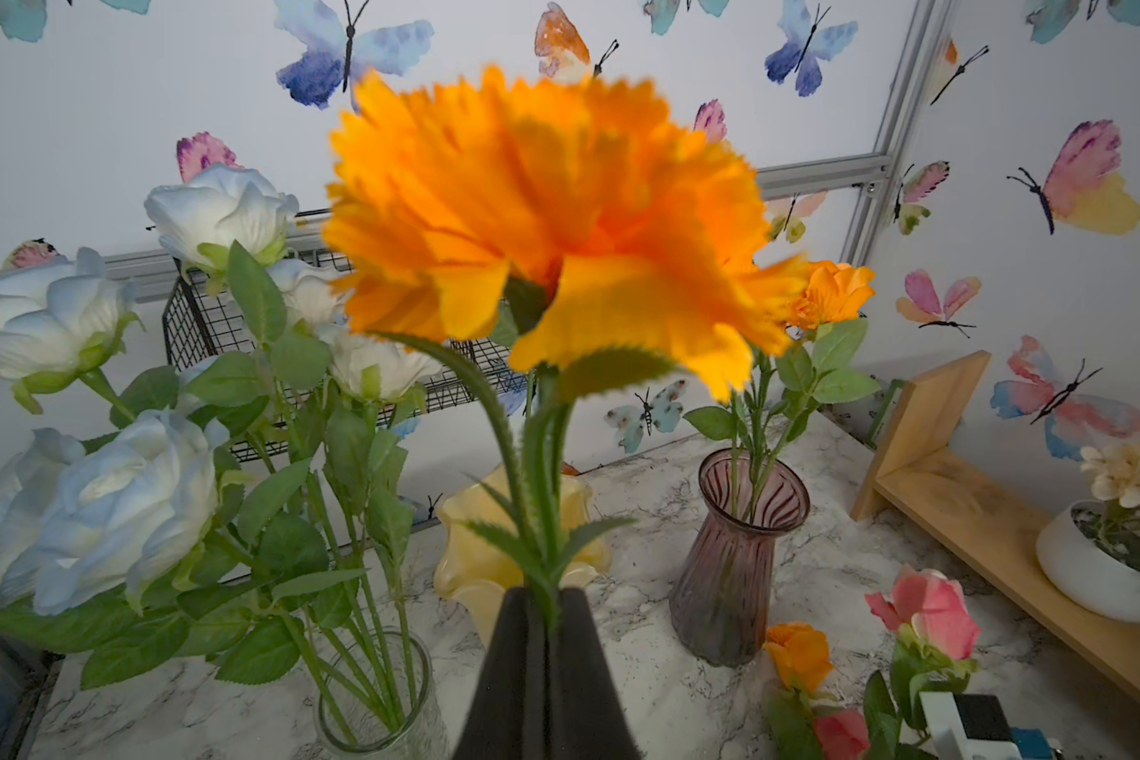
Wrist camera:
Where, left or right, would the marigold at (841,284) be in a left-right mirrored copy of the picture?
Left.
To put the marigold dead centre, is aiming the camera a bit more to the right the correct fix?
Yes.
